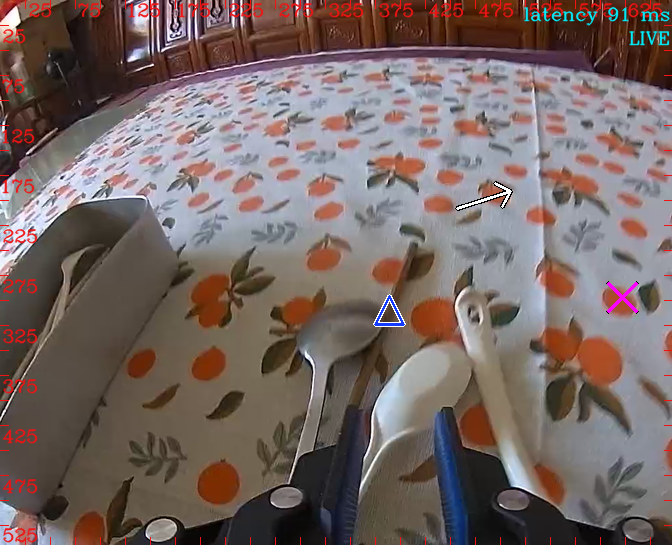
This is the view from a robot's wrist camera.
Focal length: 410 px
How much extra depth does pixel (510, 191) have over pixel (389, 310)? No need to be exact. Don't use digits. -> sixty millimetres
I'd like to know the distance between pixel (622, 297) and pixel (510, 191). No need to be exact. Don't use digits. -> one hundred sixteen millimetres
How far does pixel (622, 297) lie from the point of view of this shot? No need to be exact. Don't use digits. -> one hundred eighty-five millimetres
